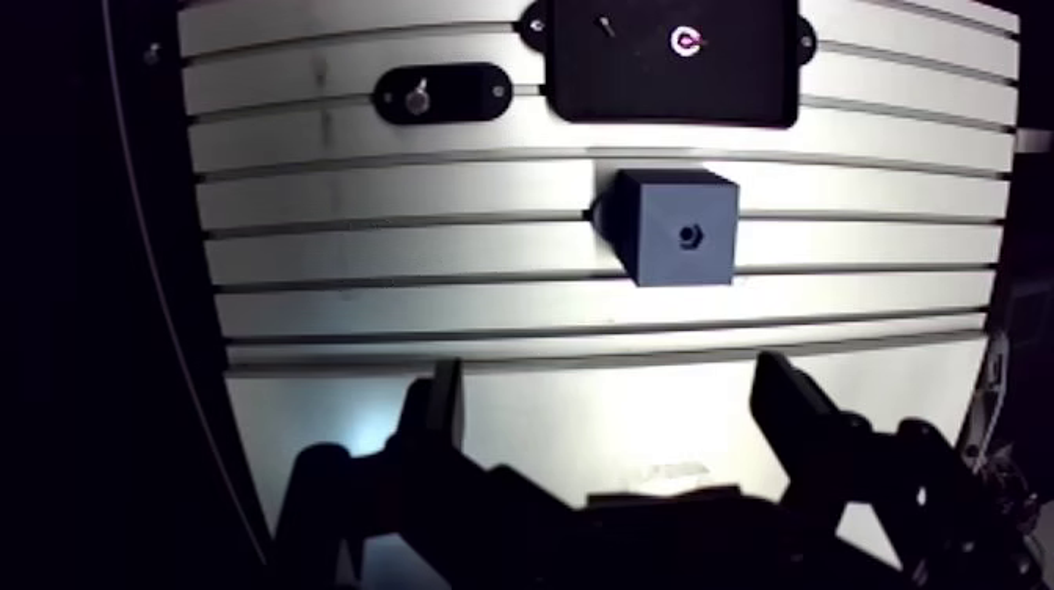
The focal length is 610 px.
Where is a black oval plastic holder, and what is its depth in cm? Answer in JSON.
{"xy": [469, 96], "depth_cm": 42.8}
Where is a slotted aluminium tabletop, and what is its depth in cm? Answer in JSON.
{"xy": [394, 189], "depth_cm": 46.1}
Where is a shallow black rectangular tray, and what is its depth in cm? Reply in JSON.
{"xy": [739, 88], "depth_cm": 43.2}
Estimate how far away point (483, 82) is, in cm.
42.4
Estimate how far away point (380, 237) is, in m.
0.47
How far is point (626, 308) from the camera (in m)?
0.50
